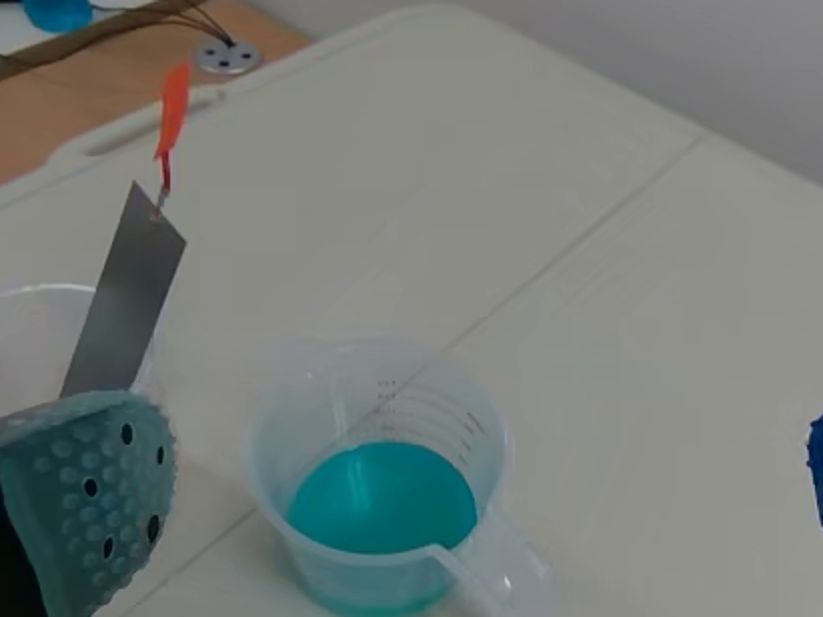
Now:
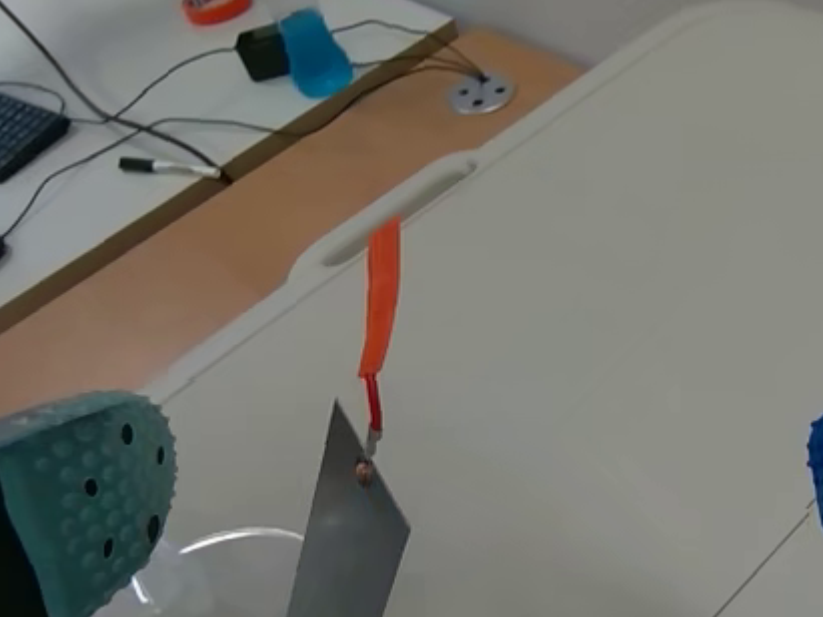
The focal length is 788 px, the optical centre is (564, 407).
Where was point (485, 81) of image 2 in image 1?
[232, 45]
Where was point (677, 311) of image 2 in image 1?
[381, 215]
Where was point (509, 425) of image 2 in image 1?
[246, 281]
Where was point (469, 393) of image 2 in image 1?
[214, 258]
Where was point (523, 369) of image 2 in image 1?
[259, 244]
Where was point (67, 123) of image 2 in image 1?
out of view
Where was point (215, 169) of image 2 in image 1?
out of view
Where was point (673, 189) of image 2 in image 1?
[385, 133]
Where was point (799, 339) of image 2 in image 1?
[466, 239]
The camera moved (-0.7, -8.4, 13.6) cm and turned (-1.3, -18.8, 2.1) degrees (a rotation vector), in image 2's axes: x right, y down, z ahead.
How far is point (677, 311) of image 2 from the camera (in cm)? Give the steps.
Same point in image 1: (381, 215)
Lens distortion: small
With the camera's turn undone = (381, 215) rotated by (1.3, 18.8, -2.1) degrees = (636, 202)
Disparity in y = 202 − 311 = -109 px
Pixels from centre = 202 − 407 = -205 px
Depth = (focal length × move down − pixels from centre × move ahead) ÷ disparity = (788 × (-8.4) − (-205) × 13.6) ÷ (-109) = (-6619.2 − (-2788)) ÷ (-109) = -3831.2 ÷ (-109) = 35.1 cm
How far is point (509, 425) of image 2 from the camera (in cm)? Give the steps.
Same point in image 1: (246, 281)
Lens distortion: small
With the camera's turn undone = (246, 281) rotated by (1.3, 18.8, -2.1) degrees = (515, 279)
Disparity in y = 279 − 425 = -146 px
Pixels from centre = 279 − 407 = -128 px
Depth = (focal length × move down − pixels from centre × move ahead) ÷ disparity = (788 × (-8.4) − (-128) × 13.6) ÷ (-146) = (-6619.2 − (-1740.8)) ÷ (-146) = -4878.4 ÷ (-146) = 33.4 cm
